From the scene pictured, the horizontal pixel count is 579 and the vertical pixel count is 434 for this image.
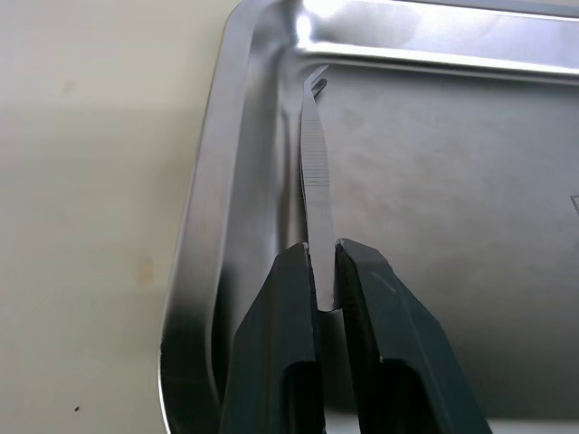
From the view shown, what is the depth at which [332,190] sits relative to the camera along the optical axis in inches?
4.83

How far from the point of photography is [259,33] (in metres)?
0.139

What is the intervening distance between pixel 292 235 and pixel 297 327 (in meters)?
0.053

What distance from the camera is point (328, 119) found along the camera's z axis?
14.2 cm

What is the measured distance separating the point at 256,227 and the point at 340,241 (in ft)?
0.098

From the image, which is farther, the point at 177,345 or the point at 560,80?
the point at 560,80

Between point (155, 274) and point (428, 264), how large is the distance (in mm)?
90

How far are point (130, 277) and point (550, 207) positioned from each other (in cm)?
15.2

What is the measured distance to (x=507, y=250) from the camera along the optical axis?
119mm

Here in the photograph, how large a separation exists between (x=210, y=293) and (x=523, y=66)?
0.577ft

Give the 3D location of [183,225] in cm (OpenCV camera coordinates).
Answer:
(-2.8, 0.2, 9.1)

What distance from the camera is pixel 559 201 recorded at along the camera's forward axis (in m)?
0.131

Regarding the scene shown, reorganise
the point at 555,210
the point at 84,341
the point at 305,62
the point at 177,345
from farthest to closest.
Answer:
the point at 305,62 → the point at 555,210 → the point at 84,341 → the point at 177,345

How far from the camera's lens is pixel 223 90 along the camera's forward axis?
0.379 feet

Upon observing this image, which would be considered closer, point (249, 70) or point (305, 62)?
point (249, 70)

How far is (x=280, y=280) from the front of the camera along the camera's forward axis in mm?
72

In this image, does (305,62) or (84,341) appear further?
(305,62)

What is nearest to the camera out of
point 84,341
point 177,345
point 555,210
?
point 177,345

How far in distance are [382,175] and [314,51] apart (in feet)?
0.233

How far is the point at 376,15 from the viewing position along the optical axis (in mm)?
156

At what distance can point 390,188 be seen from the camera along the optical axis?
128mm

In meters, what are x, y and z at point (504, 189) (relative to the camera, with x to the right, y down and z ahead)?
(0.080, -0.010, 0.132)

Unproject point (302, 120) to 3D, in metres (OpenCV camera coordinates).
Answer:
(0.004, -0.037, 0.135)
